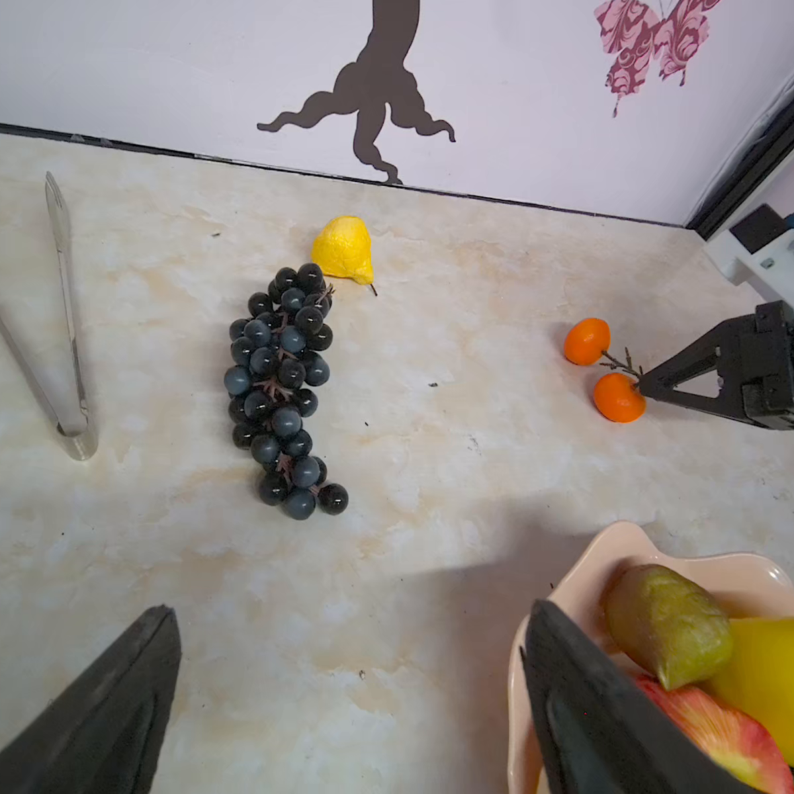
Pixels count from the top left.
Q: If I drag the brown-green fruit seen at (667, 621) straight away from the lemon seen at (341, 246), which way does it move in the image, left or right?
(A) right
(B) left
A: (A) right
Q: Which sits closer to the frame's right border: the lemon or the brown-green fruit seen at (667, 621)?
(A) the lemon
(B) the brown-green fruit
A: (B) the brown-green fruit
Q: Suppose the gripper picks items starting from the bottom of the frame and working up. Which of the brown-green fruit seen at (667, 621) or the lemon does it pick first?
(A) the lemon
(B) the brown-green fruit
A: (B) the brown-green fruit
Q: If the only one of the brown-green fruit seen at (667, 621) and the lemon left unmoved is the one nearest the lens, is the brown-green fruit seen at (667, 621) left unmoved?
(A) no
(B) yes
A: (B) yes
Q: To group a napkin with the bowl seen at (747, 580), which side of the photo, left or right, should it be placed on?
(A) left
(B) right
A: (B) right
